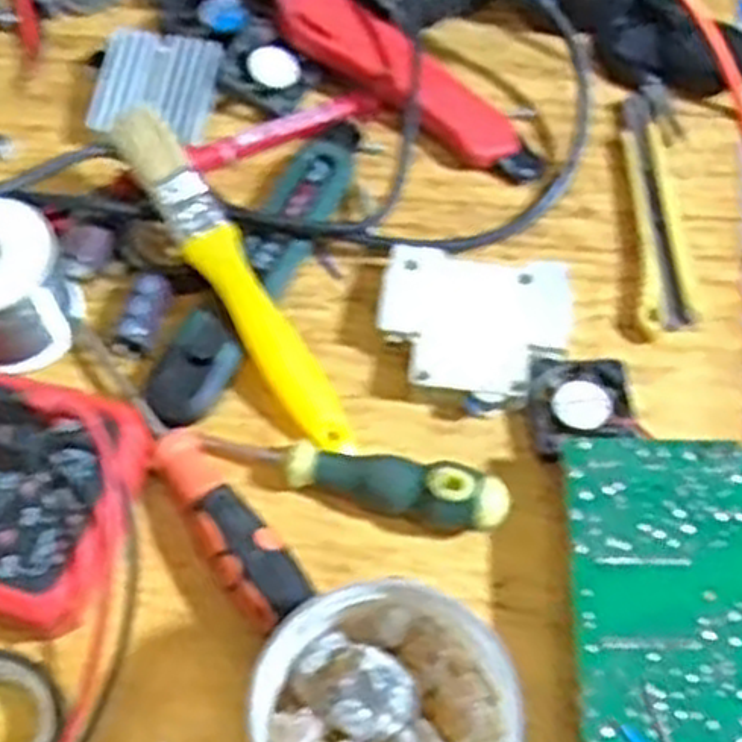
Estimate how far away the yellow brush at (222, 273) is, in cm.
47.0
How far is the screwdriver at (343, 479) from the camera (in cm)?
44.1
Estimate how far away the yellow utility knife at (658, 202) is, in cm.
51.1
